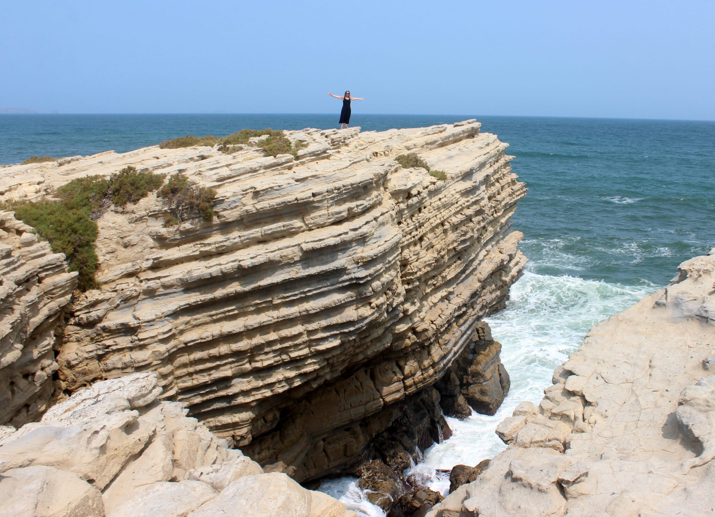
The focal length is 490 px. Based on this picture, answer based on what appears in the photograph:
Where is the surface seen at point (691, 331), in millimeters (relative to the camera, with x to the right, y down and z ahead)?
(5539, 1205, 8109)

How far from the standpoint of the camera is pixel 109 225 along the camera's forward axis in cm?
1217

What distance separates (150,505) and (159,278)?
248 inches

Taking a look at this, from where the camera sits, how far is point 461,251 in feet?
56.2

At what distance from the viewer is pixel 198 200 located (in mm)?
11695

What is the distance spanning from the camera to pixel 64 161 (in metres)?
16.3

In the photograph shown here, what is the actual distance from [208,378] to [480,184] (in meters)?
12.0

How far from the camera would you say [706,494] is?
5.11 m

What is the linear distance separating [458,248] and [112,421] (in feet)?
39.1

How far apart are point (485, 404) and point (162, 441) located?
14442 mm

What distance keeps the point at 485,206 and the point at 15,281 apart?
14.8 m

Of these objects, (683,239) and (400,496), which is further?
(683,239)

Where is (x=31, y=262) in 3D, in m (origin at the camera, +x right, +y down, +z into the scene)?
(-6.89, 0.08, 10.34)

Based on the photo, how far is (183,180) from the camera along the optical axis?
12.4m

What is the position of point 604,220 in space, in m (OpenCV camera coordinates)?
(21.11, -3.26, 41.84)

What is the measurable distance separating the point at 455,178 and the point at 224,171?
7843 mm

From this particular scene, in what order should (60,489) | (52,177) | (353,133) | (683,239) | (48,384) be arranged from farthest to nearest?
(683,239), (353,133), (52,177), (48,384), (60,489)

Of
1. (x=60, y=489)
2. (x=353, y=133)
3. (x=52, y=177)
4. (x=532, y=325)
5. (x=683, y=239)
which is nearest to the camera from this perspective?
(x=60, y=489)

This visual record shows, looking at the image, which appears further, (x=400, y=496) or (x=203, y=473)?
(x=400, y=496)

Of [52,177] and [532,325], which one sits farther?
[532,325]

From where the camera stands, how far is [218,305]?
11.8 metres

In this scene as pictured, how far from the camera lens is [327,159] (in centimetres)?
1526

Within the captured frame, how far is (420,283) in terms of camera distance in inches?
601
